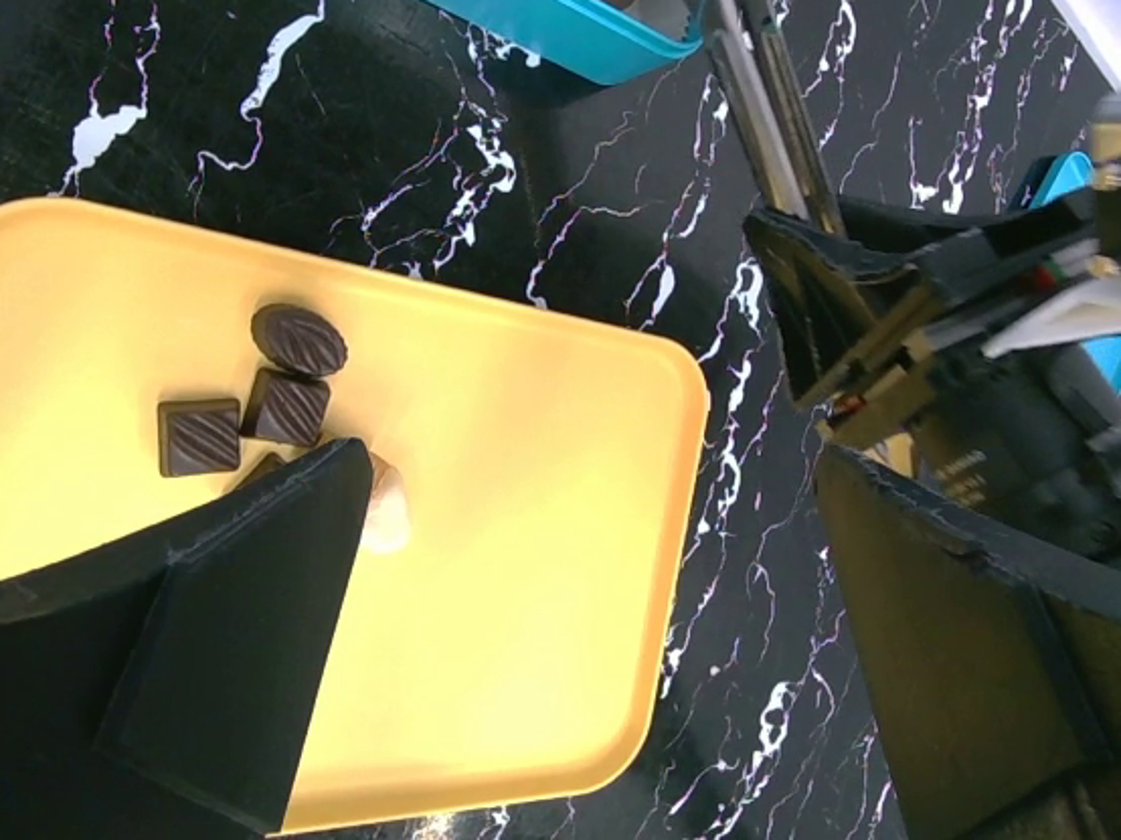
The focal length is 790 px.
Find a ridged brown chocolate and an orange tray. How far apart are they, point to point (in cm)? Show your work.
Ridged brown chocolate: pixel (300, 343), depth ≈ 29.0 cm
Orange tray: pixel (498, 648), depth ≈ 35.7 cm
Difference across the image ≈ 15.1 cm
Depth difference = 35.7 − 29.0 = 6.7 cm
Distance = √(difference across the image² + depth difference²) = √(15.1² + 6.7²) = 16.5 cm
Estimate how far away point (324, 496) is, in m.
0.127
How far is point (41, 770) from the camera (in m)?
0.065
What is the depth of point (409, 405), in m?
0.327
